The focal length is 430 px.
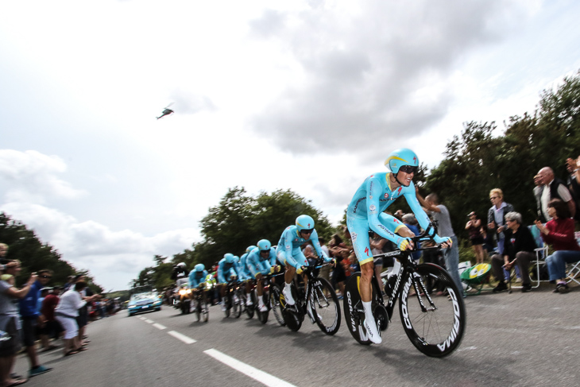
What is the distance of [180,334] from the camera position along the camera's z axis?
33.4 ft

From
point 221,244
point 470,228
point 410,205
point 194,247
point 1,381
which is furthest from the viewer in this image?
point 194,247

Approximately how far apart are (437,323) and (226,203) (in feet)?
188

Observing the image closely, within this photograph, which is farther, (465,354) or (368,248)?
(368,248)

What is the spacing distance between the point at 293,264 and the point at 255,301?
4.19 meters

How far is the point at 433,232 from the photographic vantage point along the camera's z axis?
4277 millimetres

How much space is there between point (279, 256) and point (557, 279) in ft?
16.8

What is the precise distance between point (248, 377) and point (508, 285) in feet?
23.8

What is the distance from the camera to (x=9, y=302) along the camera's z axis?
669 centimetres

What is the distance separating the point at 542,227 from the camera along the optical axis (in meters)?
7.75

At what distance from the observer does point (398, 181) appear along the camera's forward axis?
4809 millimetres

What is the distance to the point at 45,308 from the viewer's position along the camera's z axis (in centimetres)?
1266

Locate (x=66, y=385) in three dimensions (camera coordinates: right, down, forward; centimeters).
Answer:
(-323, 276, 614)

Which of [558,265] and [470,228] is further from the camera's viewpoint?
[470,228]

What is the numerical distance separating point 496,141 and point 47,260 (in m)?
61.0

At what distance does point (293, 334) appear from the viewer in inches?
295

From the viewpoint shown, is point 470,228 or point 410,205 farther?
point 470,228

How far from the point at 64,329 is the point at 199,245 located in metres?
51.7

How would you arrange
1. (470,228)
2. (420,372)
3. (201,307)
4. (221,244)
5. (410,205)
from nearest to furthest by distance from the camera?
(420,372), (410,205), (470,228), (201,307), (221,244)

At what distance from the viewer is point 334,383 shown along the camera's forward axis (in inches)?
154

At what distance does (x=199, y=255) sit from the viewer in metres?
58.7

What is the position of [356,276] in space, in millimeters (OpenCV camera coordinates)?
(838, 1054, 5383)

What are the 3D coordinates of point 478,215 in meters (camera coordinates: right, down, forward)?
(10.69, 1.26, 24.12)
